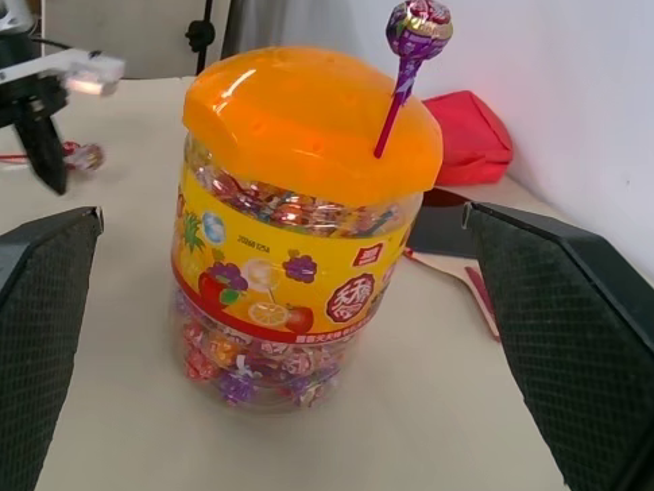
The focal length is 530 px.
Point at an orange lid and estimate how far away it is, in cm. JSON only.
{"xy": [289, 119], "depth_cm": 25.7}
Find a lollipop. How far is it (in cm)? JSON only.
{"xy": [421, 22], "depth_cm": 21.6}
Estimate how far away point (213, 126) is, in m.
0.27
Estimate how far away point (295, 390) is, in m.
0.34
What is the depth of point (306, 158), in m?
0.25
